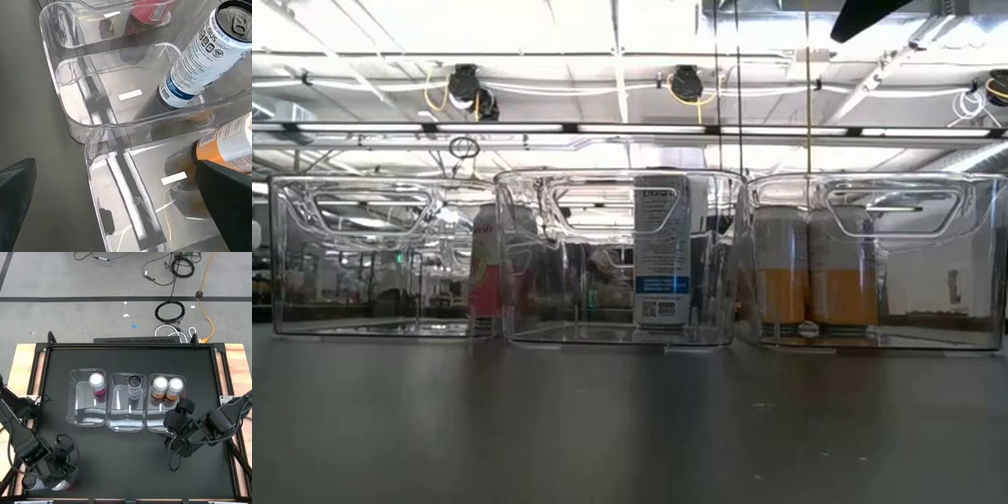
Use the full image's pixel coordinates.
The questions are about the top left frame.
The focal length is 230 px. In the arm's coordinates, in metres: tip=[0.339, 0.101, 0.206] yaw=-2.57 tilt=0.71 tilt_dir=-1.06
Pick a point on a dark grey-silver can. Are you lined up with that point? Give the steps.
Dark grey-silver can: pixel (207, 52)
Spot straight below the gripper: (95, 195)
Offset right in the image ≈ 0.116 m
Offset up in the image ≈ 0.144 m
Image right, in the arm's axes = (cos(yaw), sin(yaw)) = (cos(-2.57), sin(-2.57)) = (-0.841, -0.541)
Image up, in the arm's axes = (-sin(yaw), cos(yaw)) = (0.541, -0.841)
Move = offset right · image right + offset up · image up = 0.116 · (-0.841, -0.541) + 0.144 · (0.541, -0.841) = (-0.020, -0.184) m
New position = tip + move = (0.339, 0.101) + (-0.020, -0.184) = (0.319, -0.083) m
Length of the move = √((-0.020)² + (-0.184)²) = 0.185 m
Lined up (within 0.02 m)? 0.185 ≥ 0.02, so no
